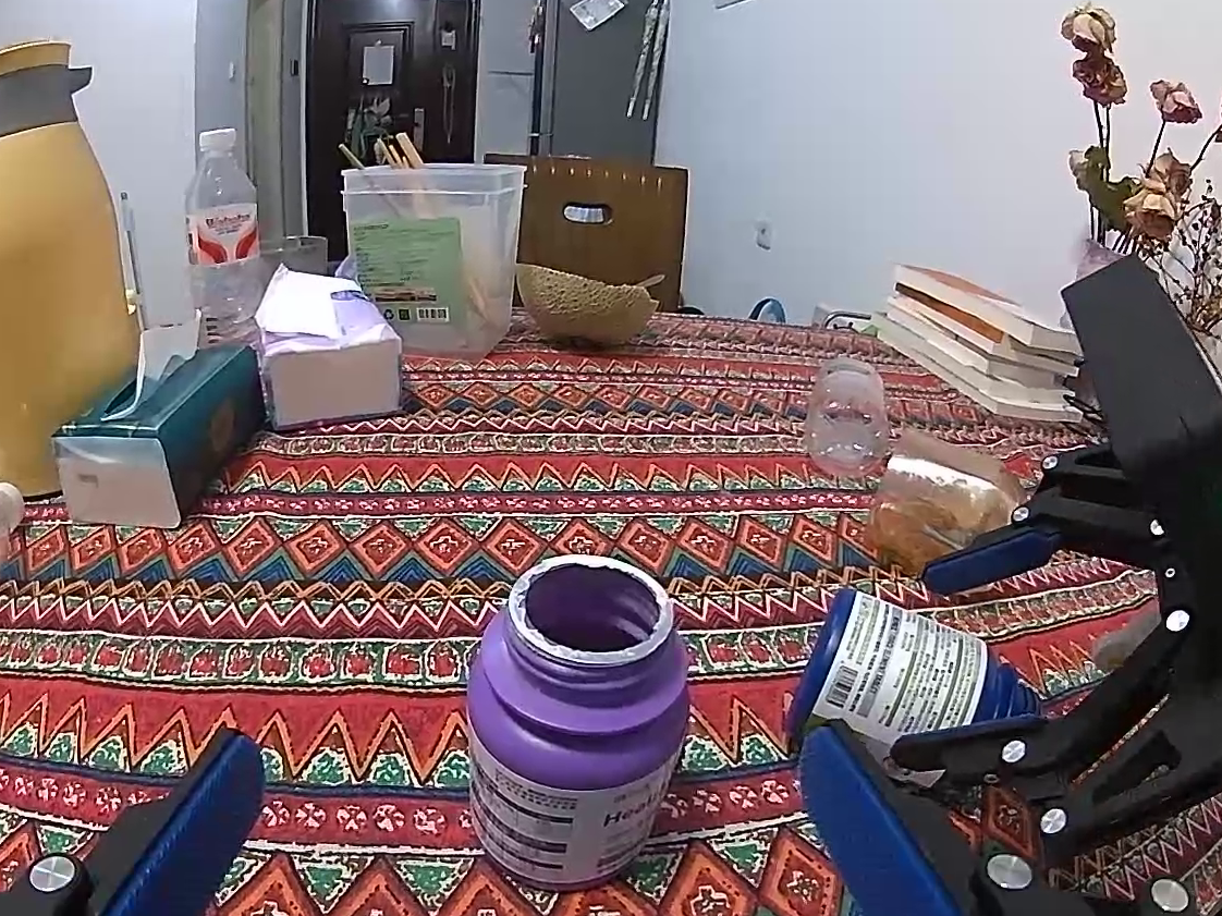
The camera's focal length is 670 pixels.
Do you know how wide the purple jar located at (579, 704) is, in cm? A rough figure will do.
Best guess: 6 cm.
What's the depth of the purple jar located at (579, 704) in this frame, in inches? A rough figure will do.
Roughly 6 in.
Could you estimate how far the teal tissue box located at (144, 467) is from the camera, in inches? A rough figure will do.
13 in.
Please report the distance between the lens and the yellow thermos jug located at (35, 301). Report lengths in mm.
Its depth is about 314 mm.
